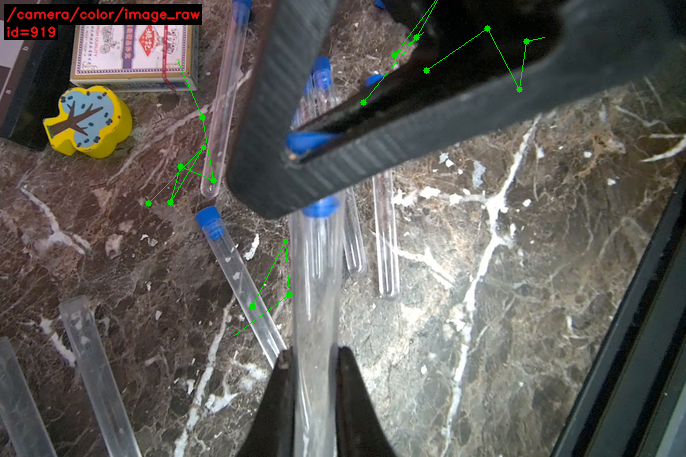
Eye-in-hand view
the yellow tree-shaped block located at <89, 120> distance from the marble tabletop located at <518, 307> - 34cm.
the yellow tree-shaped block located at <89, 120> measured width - 6cm.
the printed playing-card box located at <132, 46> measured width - 6cm.
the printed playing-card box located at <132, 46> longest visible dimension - 9cm.
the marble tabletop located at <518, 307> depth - 20cm.
